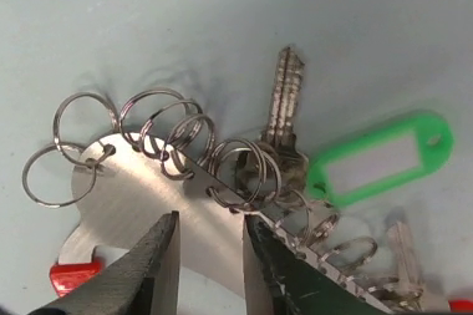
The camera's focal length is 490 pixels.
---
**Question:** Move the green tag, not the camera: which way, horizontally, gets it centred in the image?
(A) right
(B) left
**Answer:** B

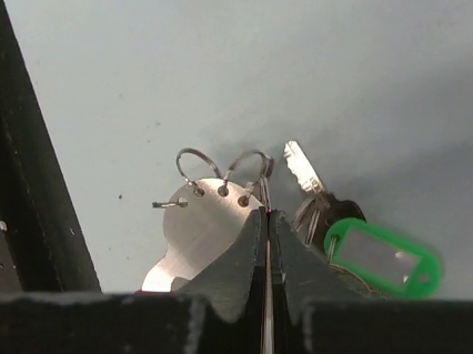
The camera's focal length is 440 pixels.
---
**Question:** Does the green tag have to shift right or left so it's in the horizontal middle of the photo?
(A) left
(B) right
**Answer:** A

